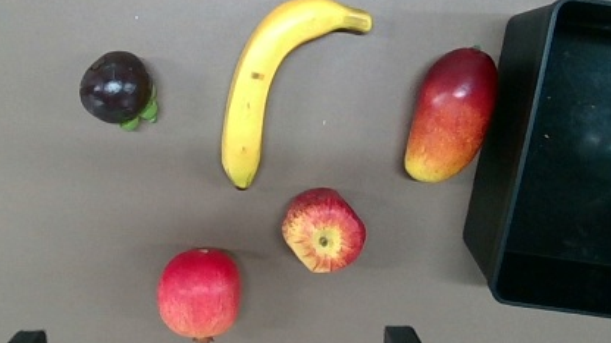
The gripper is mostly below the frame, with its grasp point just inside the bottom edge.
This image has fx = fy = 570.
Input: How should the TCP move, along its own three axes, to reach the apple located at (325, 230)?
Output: right by 68 mm, down by 53 mm, forward by 311 mm
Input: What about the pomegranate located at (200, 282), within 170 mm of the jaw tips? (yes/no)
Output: no
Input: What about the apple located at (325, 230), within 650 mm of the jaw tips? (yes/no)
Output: yes
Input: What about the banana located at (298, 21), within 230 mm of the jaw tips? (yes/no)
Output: no
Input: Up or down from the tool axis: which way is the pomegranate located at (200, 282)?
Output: down
